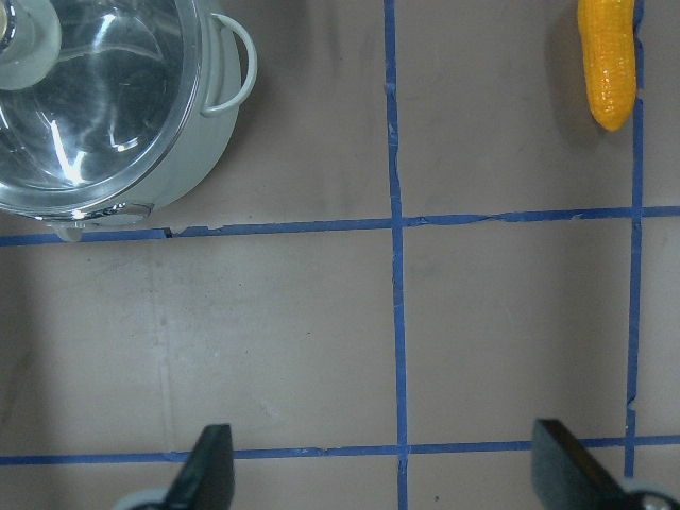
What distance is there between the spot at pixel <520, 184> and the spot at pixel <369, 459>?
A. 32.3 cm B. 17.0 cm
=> A
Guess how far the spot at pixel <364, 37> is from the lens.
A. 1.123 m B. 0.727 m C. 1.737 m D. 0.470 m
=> D
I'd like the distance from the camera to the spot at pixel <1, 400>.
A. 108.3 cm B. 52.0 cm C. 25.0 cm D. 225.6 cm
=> B
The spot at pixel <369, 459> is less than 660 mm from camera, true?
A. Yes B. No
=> A
